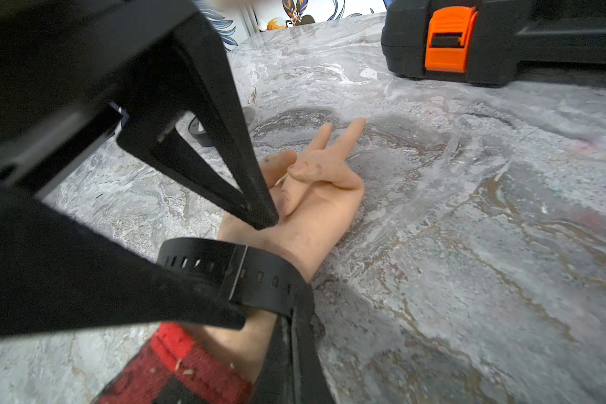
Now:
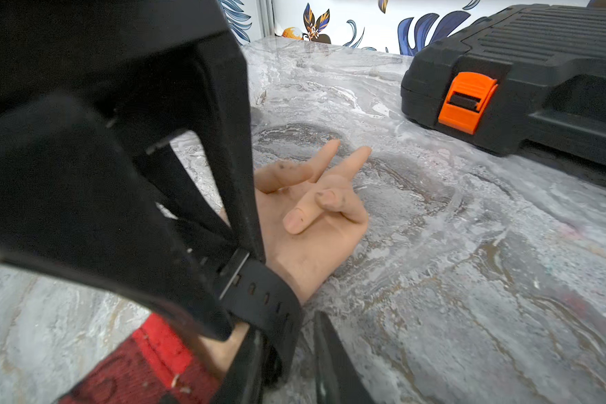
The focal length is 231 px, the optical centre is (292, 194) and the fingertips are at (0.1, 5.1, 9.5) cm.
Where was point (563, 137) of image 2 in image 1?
[563, 46]
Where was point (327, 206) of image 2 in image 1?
[302, 177]
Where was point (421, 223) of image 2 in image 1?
[417, 176]
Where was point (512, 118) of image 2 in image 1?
[501, 43]
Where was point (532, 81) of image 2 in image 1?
out of view
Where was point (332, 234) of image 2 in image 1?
[324, 206]
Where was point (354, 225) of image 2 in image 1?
[348, 192]
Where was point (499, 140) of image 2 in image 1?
[494, 70]
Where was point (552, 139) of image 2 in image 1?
[551, 53]
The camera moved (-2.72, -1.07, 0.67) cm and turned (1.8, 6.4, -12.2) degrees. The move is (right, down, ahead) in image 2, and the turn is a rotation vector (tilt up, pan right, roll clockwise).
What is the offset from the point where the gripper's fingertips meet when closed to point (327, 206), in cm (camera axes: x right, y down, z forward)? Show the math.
In image 1: (302, 177)
Lens distortion: small
With the camera's turn undone = (302, 177) rotated by (-1.8, -6.4, 12.2) degrees = (279, 184)
Disparity in x = 279 - 327 = -48 px
Pixels from centre = 279 - 292 = -13 px
Depth = (focal length * move right - pixels from centre * move ahead) / disparity = (231 * (-2.72) - (-13) * 0.67) / (-48) = (-628.32 - (-8.71)) / (-48) = -619.61 / (-48) = 12.9 cm
Right of the camera = (x - centre x) * depth / focal length = (327 - 292) * 12.9 / 231 = 2.0 cm
Down from the camera = (y - centre y) * depth / focal length = (206 - 194) * 12.9 / 231 = 0.7 cm
From the fingertips = (right, down, depth) - fingertips = (2.0, 0.7, 12.9) - (0.1, 5.1, 9.5) = (1.9, -4.4, 3.4) cm
Between the fingers? no
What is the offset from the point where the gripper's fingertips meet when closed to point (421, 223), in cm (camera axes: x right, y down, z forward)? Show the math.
In image 1: (417, 176)
Lens distortion: small
With the camera's turn undone = (417, 176) rotated by (-1.8, -6.4, 12.2) degrees = (386, 207)
Disparity in x = 386 - 421 = -35 px
Pixels from centre = 386 - 292 = 94 px
Depth = (focal length * move right - pixels from centre * move ahead) / disparity = (231 * (-2.72) - 94 * 0.67) / (-35) = (-628.32 - 62.98) / (-35) = -691.3 / (-35) = 19.8 cm
Right of the camera = (x - centre x) * depth / focal length = (421 - 292) * 19.8 / 231 = 11.1 cm
Down from the camera = (y - centre y) * depth / focal length = (223 - 194) * 19.8 / 231 = 2.5 cm
From the fingertips = (right, down, depth) - fingertips = (11.1, 2.5, 19.8) - (0.1, 5.1, 9.5) = (11.0, -2.6, 10.3) cm
Between the fingers? no
